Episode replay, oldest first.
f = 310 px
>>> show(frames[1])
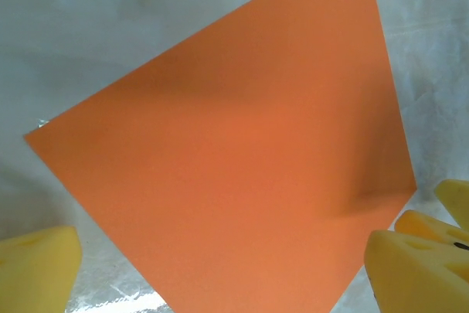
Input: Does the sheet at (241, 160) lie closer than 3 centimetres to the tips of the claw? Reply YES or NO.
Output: NO
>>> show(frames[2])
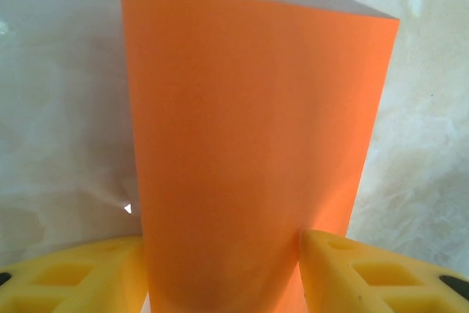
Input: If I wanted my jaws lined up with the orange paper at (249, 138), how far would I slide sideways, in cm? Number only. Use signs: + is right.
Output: 0.7
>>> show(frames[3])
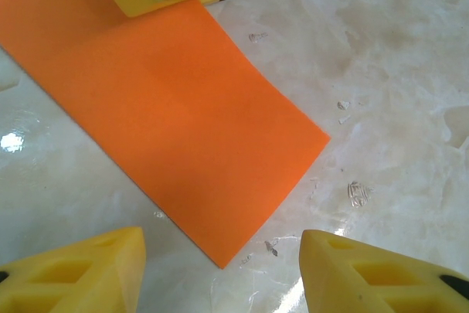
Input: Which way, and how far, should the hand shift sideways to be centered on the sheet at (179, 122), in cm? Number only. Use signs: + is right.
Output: -2.3
